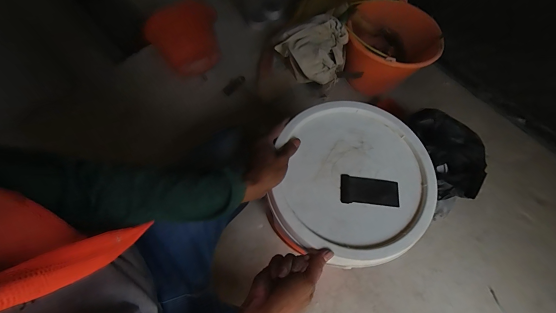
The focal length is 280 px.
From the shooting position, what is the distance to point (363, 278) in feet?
2.605

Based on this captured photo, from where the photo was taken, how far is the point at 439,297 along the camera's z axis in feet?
2.564

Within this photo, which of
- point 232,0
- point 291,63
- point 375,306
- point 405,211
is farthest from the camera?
point 232,0

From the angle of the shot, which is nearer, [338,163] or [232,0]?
[338,163]

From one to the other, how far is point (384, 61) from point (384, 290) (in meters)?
0.668

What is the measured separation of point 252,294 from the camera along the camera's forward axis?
402mm

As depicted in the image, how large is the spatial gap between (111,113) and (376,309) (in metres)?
1.015

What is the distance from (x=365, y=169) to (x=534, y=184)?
82.2cm

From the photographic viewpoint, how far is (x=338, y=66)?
913 mm

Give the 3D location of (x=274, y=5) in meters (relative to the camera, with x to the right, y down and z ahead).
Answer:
(-0.015, -0.619, 1.155)

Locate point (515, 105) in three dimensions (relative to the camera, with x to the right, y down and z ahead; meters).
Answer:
(0.894, -0.191, 1.058)

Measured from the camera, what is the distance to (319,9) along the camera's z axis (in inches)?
38.44

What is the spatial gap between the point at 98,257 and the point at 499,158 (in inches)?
45.53

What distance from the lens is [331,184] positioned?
51.5 centimetres

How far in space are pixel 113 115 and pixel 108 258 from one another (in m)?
0.738

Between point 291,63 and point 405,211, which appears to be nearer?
point 405,211

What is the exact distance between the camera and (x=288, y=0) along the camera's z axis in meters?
1.142

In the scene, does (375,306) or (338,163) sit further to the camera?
(375,306)

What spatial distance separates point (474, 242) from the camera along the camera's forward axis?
81.8 cm

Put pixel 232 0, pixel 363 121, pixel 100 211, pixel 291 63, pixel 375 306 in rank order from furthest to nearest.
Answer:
pixel 232 0 → pixel 291 63 → pixel 375 306 → pixel 363 121 → pixel 100 211

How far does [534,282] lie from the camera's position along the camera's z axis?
785mm

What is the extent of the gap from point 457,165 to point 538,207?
39.7cm

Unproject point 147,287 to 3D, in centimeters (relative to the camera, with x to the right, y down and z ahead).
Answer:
(-20.5, 20.5, 44.2)
